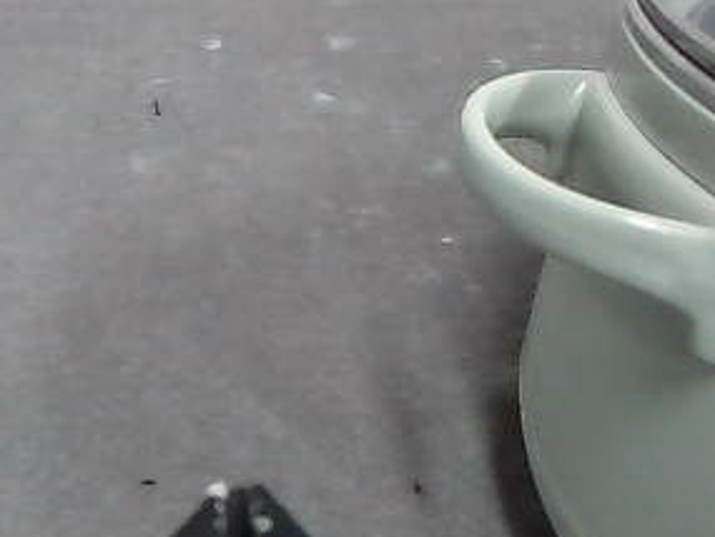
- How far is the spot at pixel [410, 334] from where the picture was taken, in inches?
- 14.6 inches.
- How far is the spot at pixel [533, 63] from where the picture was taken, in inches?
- 22.6 inches.
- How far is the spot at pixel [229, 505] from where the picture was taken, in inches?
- 4.8 inches.
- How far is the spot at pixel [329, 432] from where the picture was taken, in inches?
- 12.8 inches.
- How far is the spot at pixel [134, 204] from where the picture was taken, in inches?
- 16.9 inches.
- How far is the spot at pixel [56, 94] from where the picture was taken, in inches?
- 20.1 inches.
